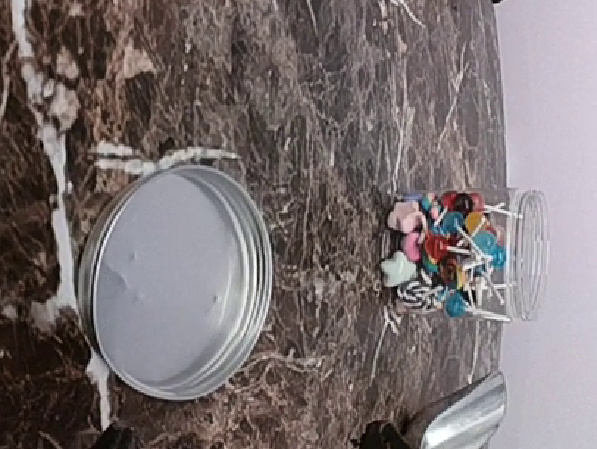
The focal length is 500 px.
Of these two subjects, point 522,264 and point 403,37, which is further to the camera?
point 403,37

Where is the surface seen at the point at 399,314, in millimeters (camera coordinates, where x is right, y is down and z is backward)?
(72, 64, -352)

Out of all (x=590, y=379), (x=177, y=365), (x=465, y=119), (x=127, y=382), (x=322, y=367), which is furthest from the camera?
(x=590, y=379)

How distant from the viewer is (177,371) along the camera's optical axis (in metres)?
0.19

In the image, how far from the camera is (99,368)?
0.16 metres

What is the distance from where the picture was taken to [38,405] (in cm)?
13.9

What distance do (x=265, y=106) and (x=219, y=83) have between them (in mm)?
31

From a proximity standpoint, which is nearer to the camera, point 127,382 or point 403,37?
point 127,382

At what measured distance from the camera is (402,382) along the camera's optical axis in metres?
0.36

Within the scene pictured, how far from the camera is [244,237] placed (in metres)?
0.22

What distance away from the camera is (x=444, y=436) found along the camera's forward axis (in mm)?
364

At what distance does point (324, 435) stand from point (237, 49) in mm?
215

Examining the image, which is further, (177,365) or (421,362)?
(421,362)

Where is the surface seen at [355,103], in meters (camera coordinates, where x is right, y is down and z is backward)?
(0.035, -0.072, -0.296)

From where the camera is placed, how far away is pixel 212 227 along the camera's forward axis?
0.659ft

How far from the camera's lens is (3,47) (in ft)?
0.41

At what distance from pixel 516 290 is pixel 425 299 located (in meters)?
0.06

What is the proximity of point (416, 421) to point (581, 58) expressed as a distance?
0.53 m

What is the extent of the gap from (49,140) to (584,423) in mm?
731

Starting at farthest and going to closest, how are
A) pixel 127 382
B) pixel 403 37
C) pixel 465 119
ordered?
pixel 465 119 → pixel 403 37 → pixel 127 382

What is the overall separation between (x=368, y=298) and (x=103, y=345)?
7.46 inches

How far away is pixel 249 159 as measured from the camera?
0.717 feet

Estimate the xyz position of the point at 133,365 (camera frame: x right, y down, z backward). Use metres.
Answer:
(-0.058, 0.051, -0.169)
